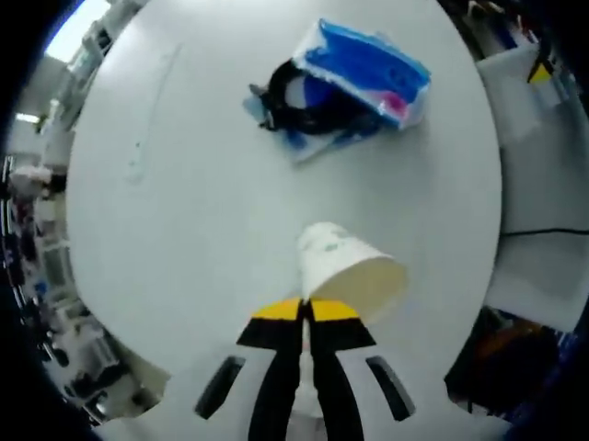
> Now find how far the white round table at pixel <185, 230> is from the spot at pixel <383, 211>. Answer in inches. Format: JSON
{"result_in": 9.7}
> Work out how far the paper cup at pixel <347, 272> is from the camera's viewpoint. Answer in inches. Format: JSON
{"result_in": 4.1}
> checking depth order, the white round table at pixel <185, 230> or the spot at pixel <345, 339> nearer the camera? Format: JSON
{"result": "spot at pixel <345, 339>"}
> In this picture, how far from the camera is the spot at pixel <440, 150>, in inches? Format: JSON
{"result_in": 7.4}
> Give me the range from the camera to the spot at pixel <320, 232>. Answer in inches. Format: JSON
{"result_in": 6.6}
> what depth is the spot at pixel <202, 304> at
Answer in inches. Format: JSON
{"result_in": 9.2}
